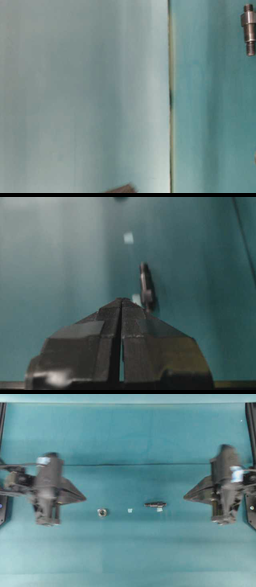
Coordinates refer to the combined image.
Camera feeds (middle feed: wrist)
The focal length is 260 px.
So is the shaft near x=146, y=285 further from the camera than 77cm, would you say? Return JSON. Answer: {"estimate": false}
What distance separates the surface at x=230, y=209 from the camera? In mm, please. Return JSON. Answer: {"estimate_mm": 340}
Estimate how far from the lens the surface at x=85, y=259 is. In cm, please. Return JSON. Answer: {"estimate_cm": 34.2}
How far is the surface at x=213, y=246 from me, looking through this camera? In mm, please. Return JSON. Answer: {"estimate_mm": 328}
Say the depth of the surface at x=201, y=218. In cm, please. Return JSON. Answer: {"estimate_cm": 34.0}
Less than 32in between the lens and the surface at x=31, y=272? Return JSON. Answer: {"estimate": true}
